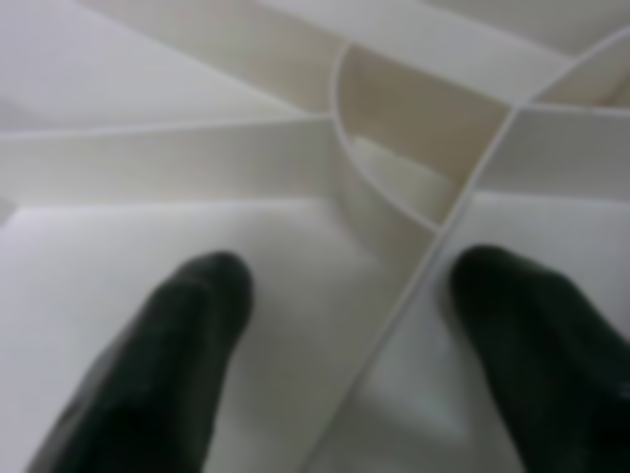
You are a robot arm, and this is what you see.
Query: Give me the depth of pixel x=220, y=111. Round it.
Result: 15 cm.
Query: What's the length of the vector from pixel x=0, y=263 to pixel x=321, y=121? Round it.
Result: 11 cm.
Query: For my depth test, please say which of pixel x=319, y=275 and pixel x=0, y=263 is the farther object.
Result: Pixel x=0, y=263.
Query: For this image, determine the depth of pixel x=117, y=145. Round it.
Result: 11 cm.
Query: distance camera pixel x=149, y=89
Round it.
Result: 17 cm.
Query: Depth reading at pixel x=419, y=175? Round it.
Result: 12 cm.
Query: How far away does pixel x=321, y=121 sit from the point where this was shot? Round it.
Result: 9 cm.
